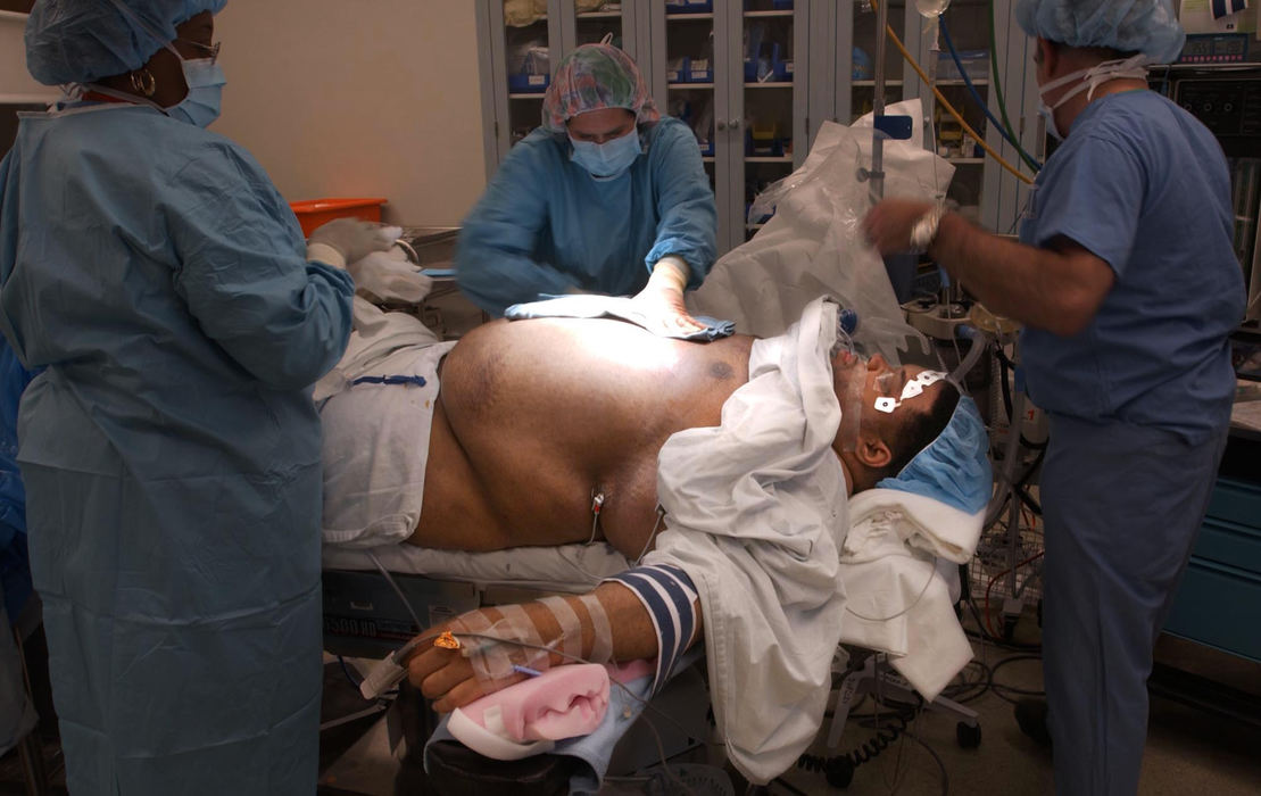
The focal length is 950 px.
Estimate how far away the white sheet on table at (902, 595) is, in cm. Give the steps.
Edges: (923, 496), (923, 698)
True size ≈ 32.6 cm
Size in the image = 698 - 496 = 202 px
Depth = focal length × true size / size in the image = 950 × 32.6 / 202 = 153.3 cm
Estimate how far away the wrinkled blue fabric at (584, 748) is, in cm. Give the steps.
Edges: (428, 741), (702, 657)
True size ≈ 32.4 cm
Size in the image = √((702 - 428)² + (741 - 657)²) = 287 px
Depth = focal length × true size / size in the image = 950 × 32.4 / 287 = 107.2 cm
